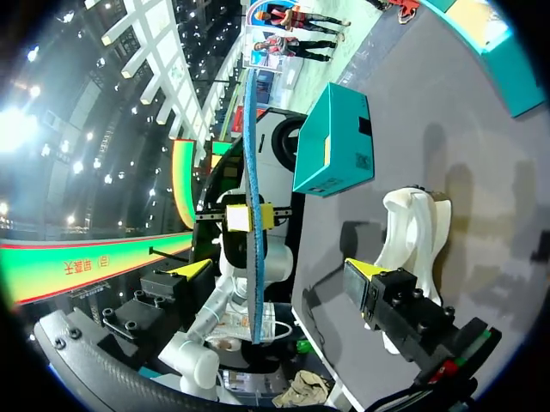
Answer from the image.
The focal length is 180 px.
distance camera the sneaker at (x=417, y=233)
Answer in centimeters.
I'd estimate 19.0 cm.

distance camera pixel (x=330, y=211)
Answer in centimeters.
I'd estimate 70.0 cm.

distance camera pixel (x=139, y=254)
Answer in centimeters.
I'd estimate 484.9 cm.

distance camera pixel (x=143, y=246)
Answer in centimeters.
I'd estimate 511.3 cm.

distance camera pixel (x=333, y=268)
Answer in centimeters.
I'd estimate 58.6 cm.

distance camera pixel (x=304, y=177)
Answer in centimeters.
I'd estimate 79.5 cm.

